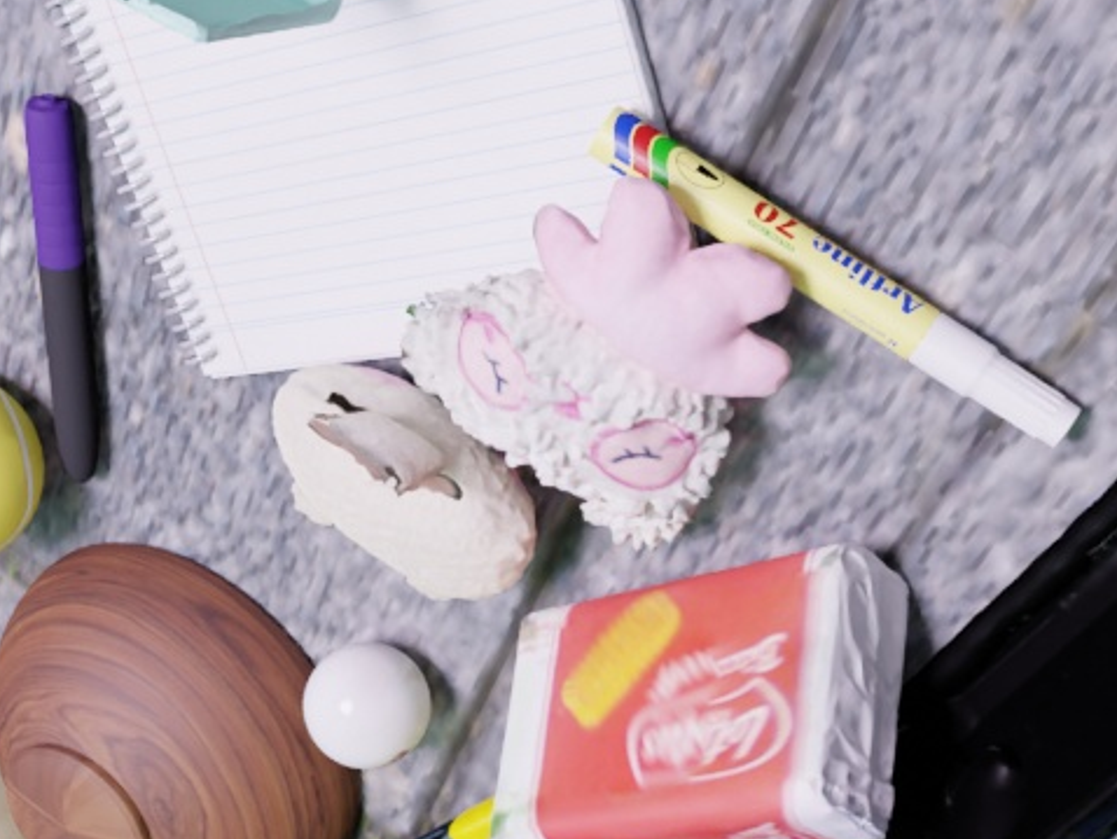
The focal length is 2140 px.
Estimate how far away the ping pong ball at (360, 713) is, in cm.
67.6
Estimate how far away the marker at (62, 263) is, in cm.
67.2
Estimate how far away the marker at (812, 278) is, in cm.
51.5
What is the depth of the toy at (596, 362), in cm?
54.3
